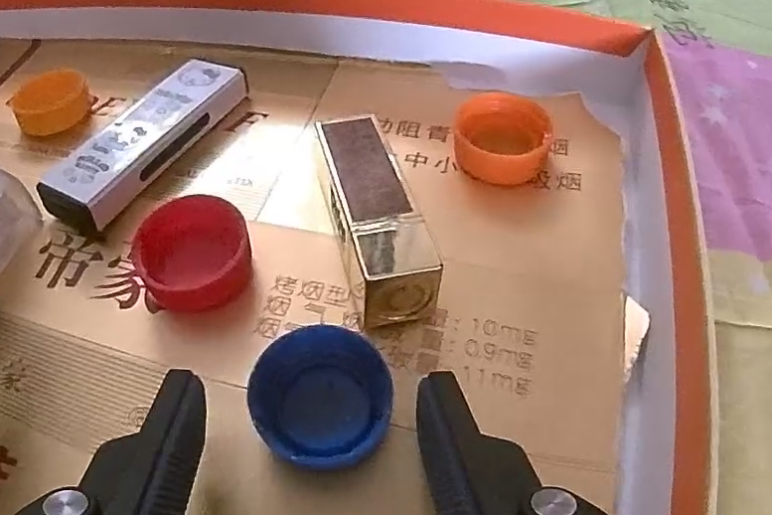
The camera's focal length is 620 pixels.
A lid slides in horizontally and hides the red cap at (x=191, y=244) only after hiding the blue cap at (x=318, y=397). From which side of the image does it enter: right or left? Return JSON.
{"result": "right"}
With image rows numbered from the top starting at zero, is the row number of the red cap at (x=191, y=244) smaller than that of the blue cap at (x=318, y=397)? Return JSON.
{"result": "yes"}
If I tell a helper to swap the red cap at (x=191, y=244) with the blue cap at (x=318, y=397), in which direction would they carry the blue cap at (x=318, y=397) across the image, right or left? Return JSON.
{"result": "left"}
